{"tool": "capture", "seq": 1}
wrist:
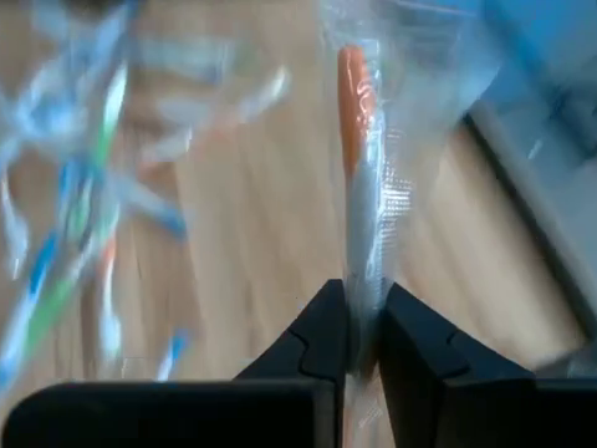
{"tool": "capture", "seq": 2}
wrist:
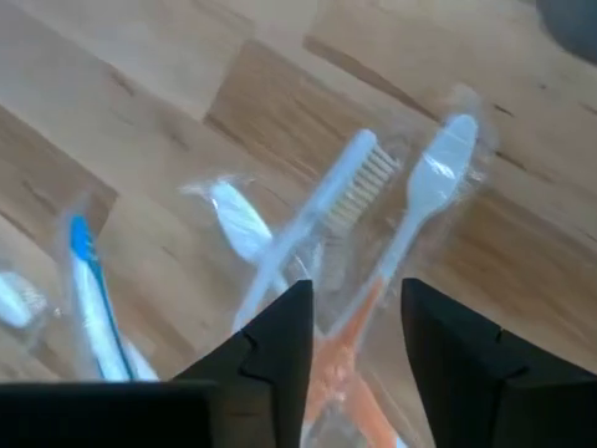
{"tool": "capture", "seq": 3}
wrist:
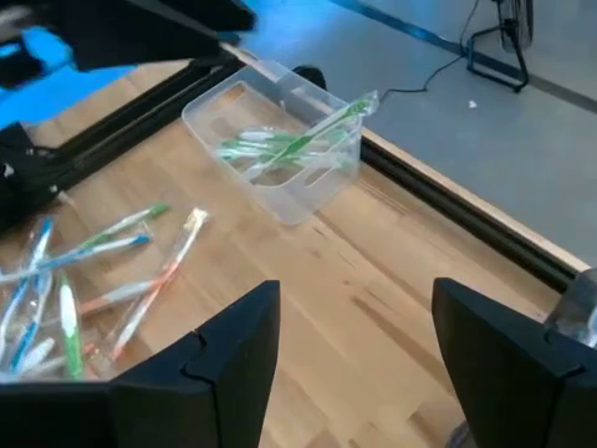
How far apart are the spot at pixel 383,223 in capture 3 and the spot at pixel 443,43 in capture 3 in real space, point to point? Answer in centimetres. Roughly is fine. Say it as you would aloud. one hundred eighty-nine centimetres
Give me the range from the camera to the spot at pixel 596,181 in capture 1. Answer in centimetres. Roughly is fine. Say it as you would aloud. one hundred fifty-seven centimetres
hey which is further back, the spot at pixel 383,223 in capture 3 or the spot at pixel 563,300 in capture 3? the spot at pixel 383,223 in capture 3
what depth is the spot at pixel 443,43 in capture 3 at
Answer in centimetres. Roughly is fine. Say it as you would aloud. one hundred ninety-seven centimetres
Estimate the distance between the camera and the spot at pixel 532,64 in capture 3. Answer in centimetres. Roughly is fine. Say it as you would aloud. one hundred seventy-five centimetres
